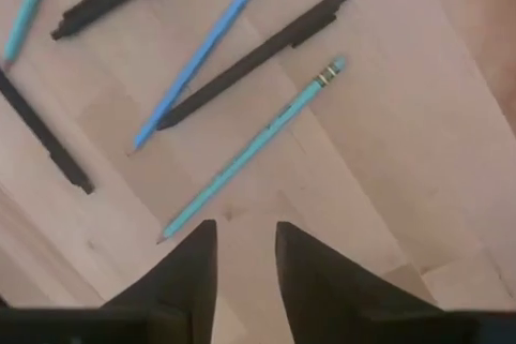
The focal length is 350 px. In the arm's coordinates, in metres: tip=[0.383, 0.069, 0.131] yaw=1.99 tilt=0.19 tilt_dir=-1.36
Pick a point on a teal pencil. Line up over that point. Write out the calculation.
Teal pencil: pixel (249, 147)
Spot straight below the gripper: (270, 146)
Gap right in the picture ≈ -0.014 m
Gap up in the picture ≈ -0.002 m
Picture right, in the arm's axes = (cos(yaw), sin(yaw)) = (cos(1.99), sin(1.99)) = (-0.407, 0.913)
Picture up, in the arm's axes = (-sin(yaw), cos(yaw)) = (-0.913, -0.407)
Move = gap right × picture right + gap up × picture up = -0.014 × (-0.407, 0.913) + (-0.002) × (-0.913, -0.407) = (0.008, -0.012) m
New position = tip + move = (0.383, 0.069) + (0.008, -0.012) = (0.391, 0.057) m
Length of the move = √(0.008² + (-0.012)²) = 0.014 m
Lined up to begin with (within 0.02 m)? 0.014 < 0.02, so yes
